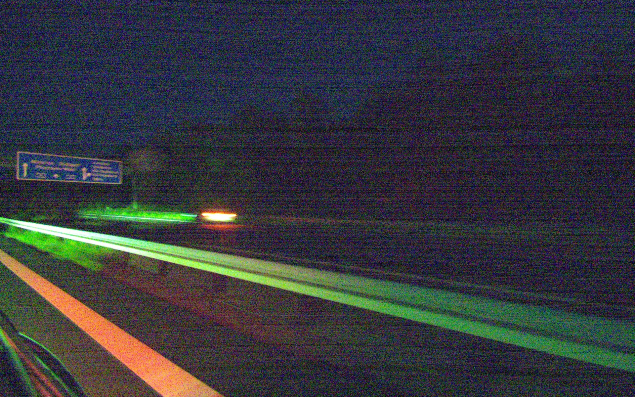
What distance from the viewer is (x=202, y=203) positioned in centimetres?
4992

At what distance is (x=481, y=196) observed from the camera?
24227 mm

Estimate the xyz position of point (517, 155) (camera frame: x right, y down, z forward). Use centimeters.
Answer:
(1394, -276, 2246)

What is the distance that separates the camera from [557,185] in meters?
21.1

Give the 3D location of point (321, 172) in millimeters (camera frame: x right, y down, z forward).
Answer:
(981, -2525, 34885)

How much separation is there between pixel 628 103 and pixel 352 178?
64.1ft

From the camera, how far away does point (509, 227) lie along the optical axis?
1906 cm

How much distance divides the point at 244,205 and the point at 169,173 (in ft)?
73.7

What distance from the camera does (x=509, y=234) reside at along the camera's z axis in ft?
62.2

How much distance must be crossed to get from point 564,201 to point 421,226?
8803 mm

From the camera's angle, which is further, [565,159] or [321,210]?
[321,210]

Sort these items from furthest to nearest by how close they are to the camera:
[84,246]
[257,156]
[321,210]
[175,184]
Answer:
[175,184] → [257,156] → [321,210] → [84,246]

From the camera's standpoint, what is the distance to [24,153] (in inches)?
1945

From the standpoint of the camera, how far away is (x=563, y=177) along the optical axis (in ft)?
68.2

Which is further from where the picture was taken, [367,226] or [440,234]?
[367,226]

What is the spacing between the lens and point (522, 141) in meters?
21.9

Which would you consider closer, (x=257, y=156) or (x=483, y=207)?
(x=483, y=207)

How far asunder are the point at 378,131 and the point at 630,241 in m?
17.6

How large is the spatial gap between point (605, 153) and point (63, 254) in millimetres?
27981

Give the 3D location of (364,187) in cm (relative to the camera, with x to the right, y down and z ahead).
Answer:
(482, -86, 3027)

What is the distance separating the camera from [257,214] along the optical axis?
1548 inches

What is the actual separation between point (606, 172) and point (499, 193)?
19.0 ft

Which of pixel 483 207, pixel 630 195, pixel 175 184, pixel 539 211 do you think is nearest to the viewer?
pixel 630 195
